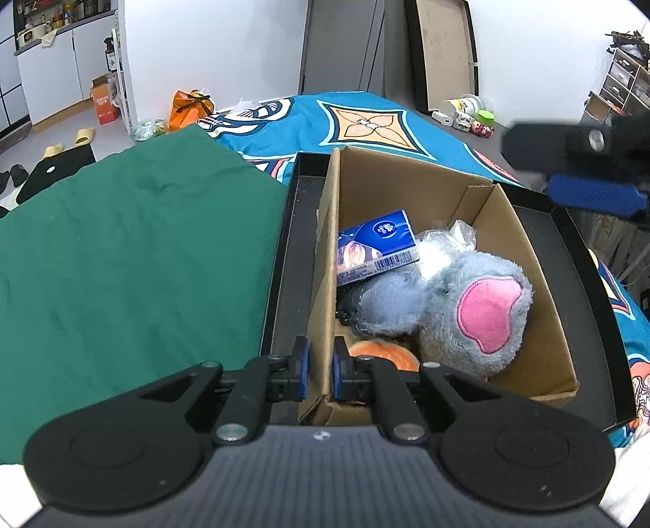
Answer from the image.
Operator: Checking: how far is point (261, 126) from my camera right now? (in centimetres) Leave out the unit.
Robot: 46.7
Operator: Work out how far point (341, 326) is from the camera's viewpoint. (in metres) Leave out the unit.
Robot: 0.240
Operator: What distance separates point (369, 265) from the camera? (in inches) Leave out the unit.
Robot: 9.0
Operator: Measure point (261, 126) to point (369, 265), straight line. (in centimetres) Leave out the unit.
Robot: 36.6
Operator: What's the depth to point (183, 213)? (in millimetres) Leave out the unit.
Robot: 327
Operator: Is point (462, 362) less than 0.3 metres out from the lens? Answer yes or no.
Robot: Yes
